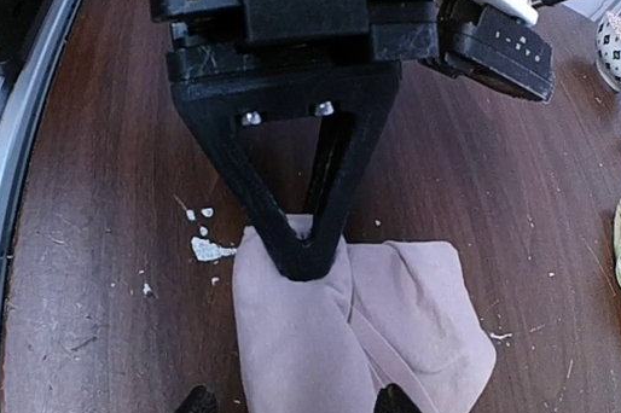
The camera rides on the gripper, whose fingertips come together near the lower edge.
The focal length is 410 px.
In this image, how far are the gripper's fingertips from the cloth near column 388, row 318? The gap is 8.9 cm.
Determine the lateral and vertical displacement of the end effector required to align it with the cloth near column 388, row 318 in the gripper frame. The gripper should go 4.1 cm right and 3.4 cm down.
